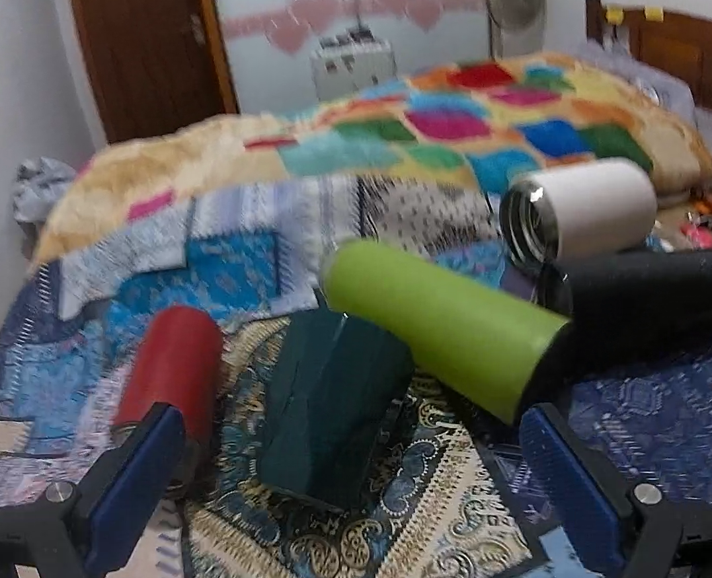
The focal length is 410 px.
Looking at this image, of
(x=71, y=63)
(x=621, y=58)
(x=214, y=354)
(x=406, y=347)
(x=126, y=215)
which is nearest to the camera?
(x=406, y=347)

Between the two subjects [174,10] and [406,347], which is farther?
[174,10]

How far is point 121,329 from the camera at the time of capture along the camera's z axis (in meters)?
0.440

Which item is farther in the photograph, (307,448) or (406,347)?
(406,347)

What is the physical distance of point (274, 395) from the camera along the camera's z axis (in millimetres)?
193

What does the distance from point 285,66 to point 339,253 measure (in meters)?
1.929

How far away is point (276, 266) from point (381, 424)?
0.332 m

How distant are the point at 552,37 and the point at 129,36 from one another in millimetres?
2440

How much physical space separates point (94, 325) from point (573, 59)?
1479mm

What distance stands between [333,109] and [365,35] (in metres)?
1.022

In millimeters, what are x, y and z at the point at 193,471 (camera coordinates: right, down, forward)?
(-88, 99, 192)

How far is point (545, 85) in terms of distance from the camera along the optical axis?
885 millimetres

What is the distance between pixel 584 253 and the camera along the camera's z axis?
10.96 inches

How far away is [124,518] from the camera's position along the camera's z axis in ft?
0.228

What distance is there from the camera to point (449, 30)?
1.870 metres

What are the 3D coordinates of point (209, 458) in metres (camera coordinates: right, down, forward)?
(-0.091, 0.105, 0.225)

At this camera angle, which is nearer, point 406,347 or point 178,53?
point 406,347

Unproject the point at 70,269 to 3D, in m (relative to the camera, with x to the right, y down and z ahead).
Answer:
(-0.452, -0.031, 0.528)

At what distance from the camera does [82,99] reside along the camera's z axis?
2.017 metres

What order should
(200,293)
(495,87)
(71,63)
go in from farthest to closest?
1. (71,63)
2. (495,87)
3. (200,293)

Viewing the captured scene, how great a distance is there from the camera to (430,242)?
1.806 ft

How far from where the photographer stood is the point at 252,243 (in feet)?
1.599

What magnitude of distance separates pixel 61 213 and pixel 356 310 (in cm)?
63.1
